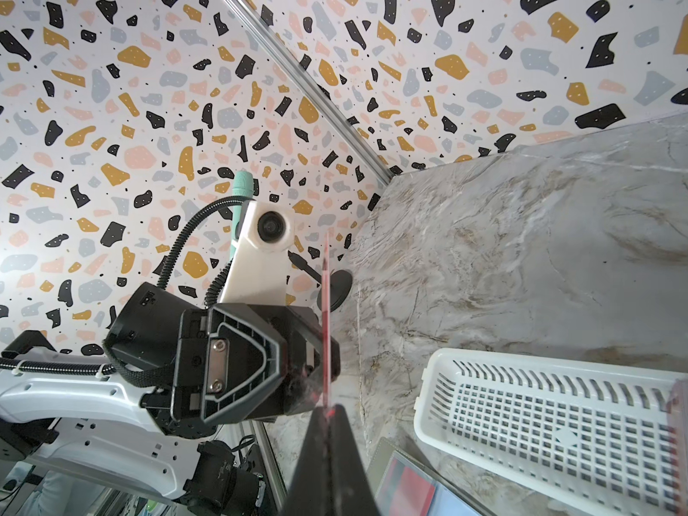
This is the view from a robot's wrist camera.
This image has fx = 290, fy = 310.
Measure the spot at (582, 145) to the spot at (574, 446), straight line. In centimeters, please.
40.1 cm.
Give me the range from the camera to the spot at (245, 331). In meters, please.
0.164 m.
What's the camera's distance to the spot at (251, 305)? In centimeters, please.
19.7 cm.
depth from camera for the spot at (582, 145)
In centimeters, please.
46.2 cm.
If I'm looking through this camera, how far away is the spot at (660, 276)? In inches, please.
12.0 in.
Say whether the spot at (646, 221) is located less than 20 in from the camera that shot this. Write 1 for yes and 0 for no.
1
